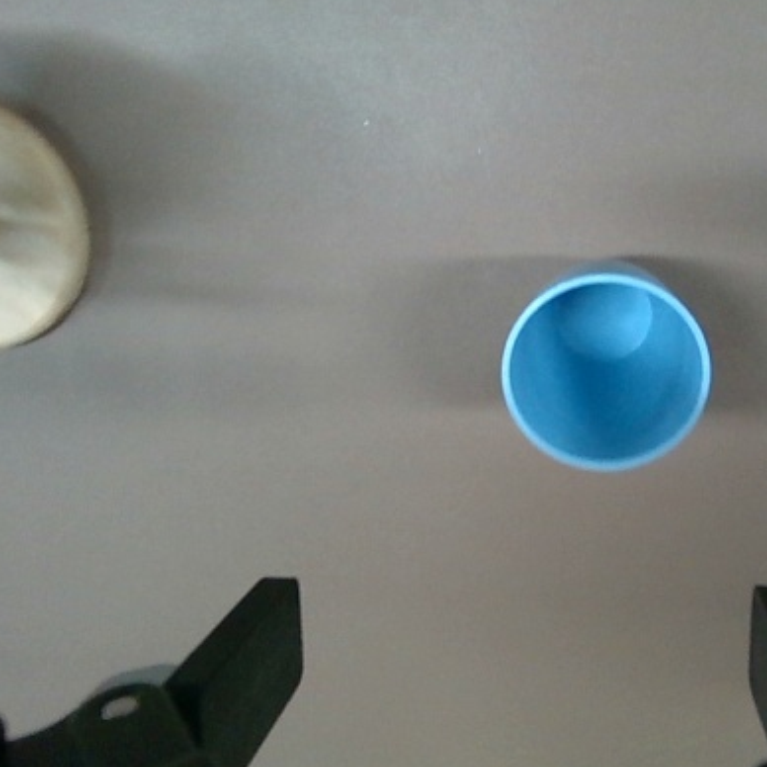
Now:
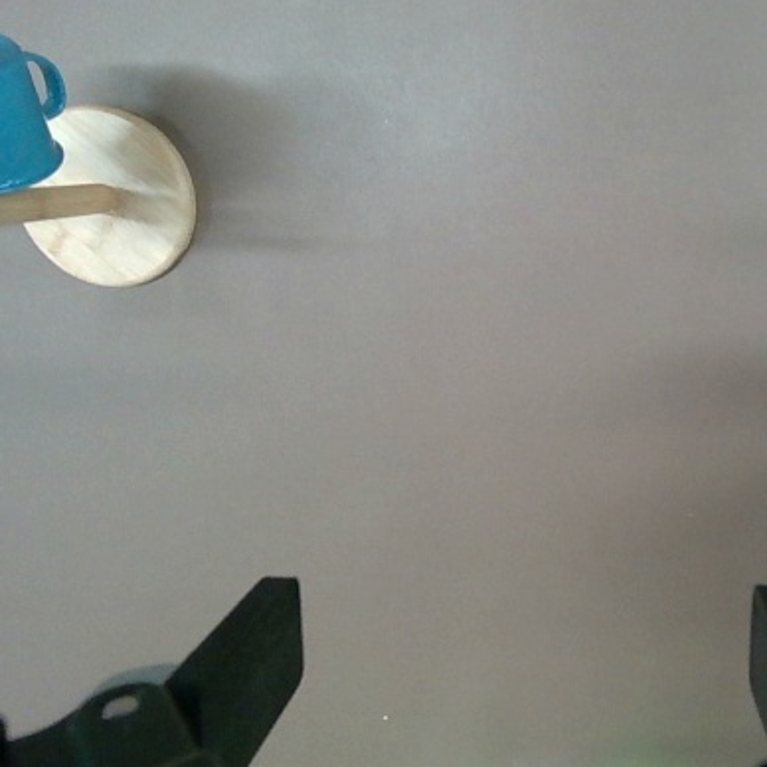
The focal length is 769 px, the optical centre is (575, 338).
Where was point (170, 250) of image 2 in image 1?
[52, 301]
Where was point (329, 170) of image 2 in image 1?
[281, 193]
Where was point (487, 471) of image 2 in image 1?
[500, 608]
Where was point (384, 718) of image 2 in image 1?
out of view
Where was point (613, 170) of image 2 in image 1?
[697, 204]
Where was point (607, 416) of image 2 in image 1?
[670, 540]
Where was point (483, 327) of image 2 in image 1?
[500, 418]
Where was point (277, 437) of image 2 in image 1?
[211, 556]
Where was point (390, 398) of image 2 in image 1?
[368, 509]
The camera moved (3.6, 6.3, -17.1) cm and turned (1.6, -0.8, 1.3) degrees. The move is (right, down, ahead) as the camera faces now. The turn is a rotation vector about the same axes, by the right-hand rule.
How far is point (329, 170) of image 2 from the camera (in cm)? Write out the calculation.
Same point in image 1: (281, 193)
Lens distortion: small
Corrected for the turn = (281, 193) rotated by (-1.6, 0.8, -1.3) degrees = (292, 222)
Disparity in y = 222 - 170 = 52 px
Pixels from centre = 222 - 338 = -116 px
Depth = (focal length × move down - pixels from centre × move ahead) / disparity = (769 × 6.3 - (-116) × (-17.1)) / 52 = (4844.7 - 1983.6) / 52 = 2861.1 / 52 = 55.0 cm
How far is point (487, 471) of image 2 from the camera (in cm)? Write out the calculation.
Same point in image 1: (500, 608)
Lens distortion: small
Corrected for the turn = (500, 608) rotated by (-1.6, 0.8, -1.3) degrees = (517, 634)
Disparity in y = 634 - 471 = 163 px
Pixels from centre = 634 - 338 = 296 px
Depth = (focal length × move down - pixels from centre × move ahead) / disparity = (769 × 6.3 - 296 × (-17.1)) / 163 = (4844.7 - (-5061.6)) / 163 = 9906.3 / 163 = 60.8 cm
